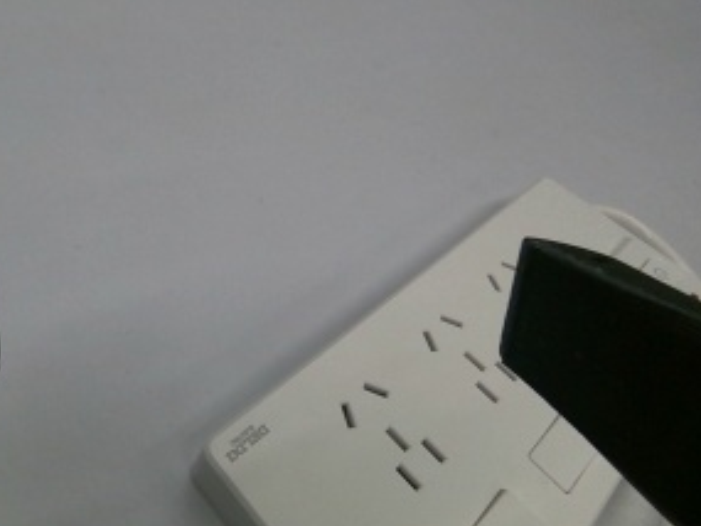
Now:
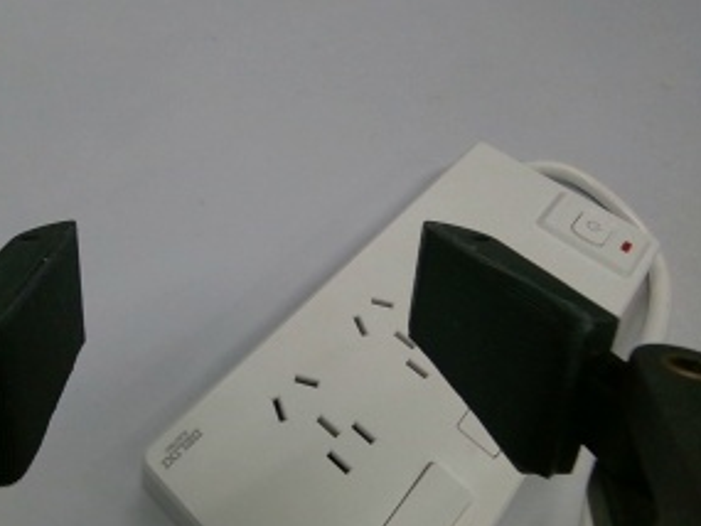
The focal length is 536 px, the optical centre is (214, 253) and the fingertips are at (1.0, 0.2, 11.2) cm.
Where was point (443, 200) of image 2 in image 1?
[508, 230]
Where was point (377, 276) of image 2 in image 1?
[446, 294]
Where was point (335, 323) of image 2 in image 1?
[404, 335]
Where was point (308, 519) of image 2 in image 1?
out of view
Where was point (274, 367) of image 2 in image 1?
[342, 372]
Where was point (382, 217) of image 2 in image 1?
[442, 241]
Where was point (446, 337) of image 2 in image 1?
[561, 369]
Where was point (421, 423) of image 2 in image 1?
[492, 448]
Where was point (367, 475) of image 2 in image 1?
[438, 494]
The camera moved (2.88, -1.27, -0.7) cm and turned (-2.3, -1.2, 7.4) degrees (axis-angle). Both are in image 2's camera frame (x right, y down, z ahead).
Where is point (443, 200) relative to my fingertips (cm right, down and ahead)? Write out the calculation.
Same point in image 1: (508, 230)
Lens distortion: small
Without the rotation = (508, 230) rotated by (2.3, 1.2, -7.4) degrees = (517, 169)
Shift in x = 517 − 443 = 74 px
Pixels from centre = 517 − 214 = 303 px
Depth = (focal length × move right − pixels from centre × move ahead) / shift = (536 × 2.88 − 303 × (-0.7)) / 74 = (1543.68 − (-212.1)) / 74 = 1755.78 / 74 = 23.7 cm
Right of the camera = (x − centre x) × depth / focal length = (443 − 214) × 23.7 / 536 = 10.1 cm
Down from the camera = (y − centre y) × depth / focal length = (200 − 253) × 23.7 / 536 = -2.3 cm
From the fingertips = (right, down, depth) − fingertips = (10.1, -2.3, 23.7) − (1.0, 0.2, 11.2) = (9.1, -2.5, 12.5) cm
Between the fingers? no
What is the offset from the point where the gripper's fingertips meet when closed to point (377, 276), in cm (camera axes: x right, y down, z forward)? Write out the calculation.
Same point in image 1: (446, 294)
Lens distortion: small
Without the rotation = (446, 294) rotated by (2.3, 1.2, -7.4) degrees = (461, 242)
Shift in x = 461 − 377 = 84 px
Pixels from centre = 461 − 214 = 247 px
Depth = (focal length × move right − pixels from centre × move ahead) / shift = (536 × 2.88 − 247 × (-0.7)) / 84 = (1543.68 − (-172.9)) / 84 = 1716.58 / 84 = 20.4 cm
Right of the camera = (x − centre x) × depth / focal length = (377 − 214) × 20.4 / 536 = 6.2 cm
Down from the camera = (y − centre y) × depth / focal length = (276 − 253) × 20.4 / 536 = 0.9 cm
From the fingertips = (right, down, depth) − fingertips = (6.2, 0.9, 20.4) − (1.0, 0.2, 11.2) = (5.2, 0.7, 9.2) cm
Between the fingers? no
